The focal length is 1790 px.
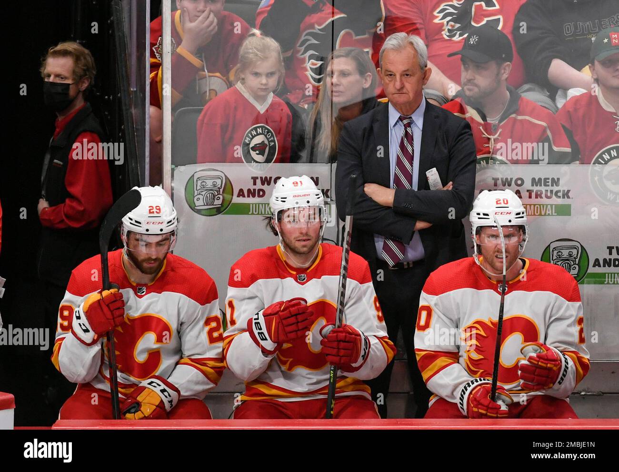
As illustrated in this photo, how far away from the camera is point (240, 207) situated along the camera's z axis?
855cm

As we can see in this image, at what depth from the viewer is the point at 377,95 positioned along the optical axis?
335 inches

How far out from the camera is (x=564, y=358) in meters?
6.42

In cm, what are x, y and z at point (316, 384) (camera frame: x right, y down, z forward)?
(3, 56, 677)

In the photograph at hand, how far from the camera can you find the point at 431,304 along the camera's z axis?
6836 mm

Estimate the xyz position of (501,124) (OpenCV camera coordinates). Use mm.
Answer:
(924, -537, 8609)

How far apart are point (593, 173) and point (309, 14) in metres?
1.57

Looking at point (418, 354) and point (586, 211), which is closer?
point (418, 354)

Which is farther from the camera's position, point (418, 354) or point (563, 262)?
point (563, 262)

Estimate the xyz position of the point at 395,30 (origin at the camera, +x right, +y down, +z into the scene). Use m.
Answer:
(0.41, -0.98, 8.55)

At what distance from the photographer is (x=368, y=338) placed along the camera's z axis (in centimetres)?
670

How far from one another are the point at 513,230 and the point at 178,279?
50.9 inches

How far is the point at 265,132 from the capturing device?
860 centimetres

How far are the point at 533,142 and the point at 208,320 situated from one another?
2.43 metres

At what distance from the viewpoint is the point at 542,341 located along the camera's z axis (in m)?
6.80

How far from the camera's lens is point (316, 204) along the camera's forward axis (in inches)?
269

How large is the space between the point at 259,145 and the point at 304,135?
8.9 inches

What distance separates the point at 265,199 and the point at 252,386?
191 centimetres

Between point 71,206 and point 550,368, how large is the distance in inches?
114

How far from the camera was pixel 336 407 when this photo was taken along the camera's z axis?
6730mm
